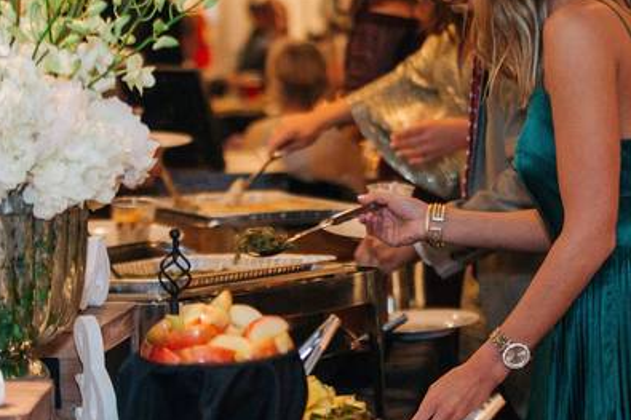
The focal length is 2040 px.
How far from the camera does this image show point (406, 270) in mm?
5945

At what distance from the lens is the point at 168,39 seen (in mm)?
2244

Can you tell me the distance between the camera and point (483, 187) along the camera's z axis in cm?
355

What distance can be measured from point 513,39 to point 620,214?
297 millimetres

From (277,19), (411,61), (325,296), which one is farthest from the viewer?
(277,19)

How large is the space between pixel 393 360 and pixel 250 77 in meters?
8.96

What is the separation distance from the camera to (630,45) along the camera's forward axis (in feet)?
9.29

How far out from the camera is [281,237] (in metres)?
3.84

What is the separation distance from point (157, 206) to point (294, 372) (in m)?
2.20

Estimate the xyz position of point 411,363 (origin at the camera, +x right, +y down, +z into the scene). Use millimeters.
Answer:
(180, 288, 3842)

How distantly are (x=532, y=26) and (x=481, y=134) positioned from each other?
0.72 meters

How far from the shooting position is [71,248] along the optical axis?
7.66 ft

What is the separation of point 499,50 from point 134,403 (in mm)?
860

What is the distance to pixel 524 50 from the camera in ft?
9.44

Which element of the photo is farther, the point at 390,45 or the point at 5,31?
the point at 390,45

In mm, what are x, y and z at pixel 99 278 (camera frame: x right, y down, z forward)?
(-273, 87, 2625)

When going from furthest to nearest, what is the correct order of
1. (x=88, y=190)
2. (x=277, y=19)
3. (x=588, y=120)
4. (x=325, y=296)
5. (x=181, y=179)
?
(x=277, y=19)
(x=181, y=179)
(x=325, y=296)
(x=588, y=120)
(x=88, y=190)

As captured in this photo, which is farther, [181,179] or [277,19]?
[277,19]

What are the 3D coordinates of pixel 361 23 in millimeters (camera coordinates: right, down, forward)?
(119, -484, 5276)

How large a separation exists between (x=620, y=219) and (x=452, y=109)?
5.47ft

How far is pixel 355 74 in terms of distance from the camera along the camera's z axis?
208 inches

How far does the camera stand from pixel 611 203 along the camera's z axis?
109 inches

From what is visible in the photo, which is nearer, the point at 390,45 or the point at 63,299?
the point at 63,299
